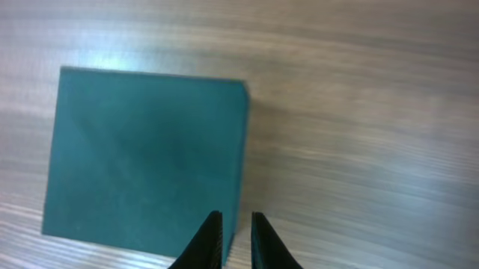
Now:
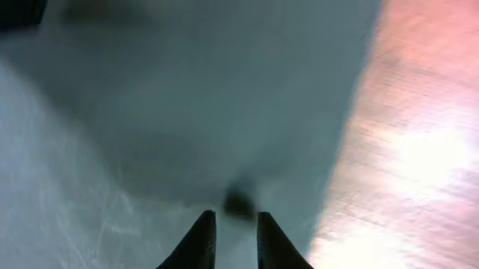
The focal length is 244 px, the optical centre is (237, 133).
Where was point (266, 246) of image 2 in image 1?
on the gripper
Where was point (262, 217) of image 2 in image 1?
on the gripper
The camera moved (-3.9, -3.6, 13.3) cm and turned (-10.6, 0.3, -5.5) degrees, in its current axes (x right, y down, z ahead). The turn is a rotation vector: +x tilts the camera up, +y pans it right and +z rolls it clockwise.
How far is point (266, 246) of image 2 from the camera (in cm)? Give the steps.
Same point in image 1: it moves with the camera, so can't triangulate
Depth ≈ 6.8 cm
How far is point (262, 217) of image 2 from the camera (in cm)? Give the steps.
Same point in image 1: it moves with the camera, so can't triangulate
Depth ≈ 8.5 cm
